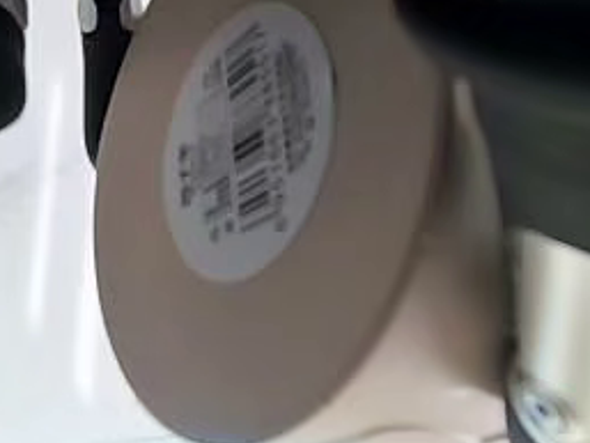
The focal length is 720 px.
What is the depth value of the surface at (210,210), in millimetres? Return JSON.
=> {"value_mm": 107}
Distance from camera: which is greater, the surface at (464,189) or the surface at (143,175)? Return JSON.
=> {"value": "surface at (143,175)"}
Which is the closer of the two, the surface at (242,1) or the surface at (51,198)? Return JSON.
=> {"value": "surface at (242,1)"}
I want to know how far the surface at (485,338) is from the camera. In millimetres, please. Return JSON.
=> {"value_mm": 90}
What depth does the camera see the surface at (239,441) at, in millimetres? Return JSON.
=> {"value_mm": 101}
